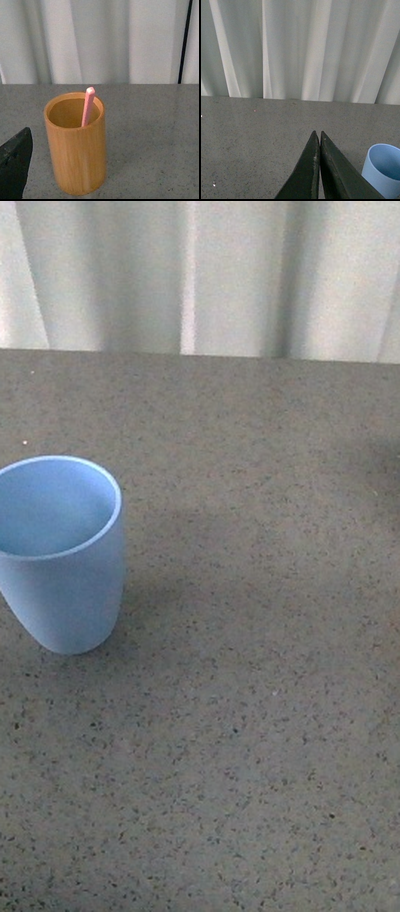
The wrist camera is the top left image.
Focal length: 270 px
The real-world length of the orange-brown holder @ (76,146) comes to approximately 15 centimetres.
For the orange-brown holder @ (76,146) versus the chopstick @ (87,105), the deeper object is the orange-brown holder.
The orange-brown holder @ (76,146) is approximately 8 centimetres in width.
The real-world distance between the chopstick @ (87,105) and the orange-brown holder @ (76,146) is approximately 8 centimetres.
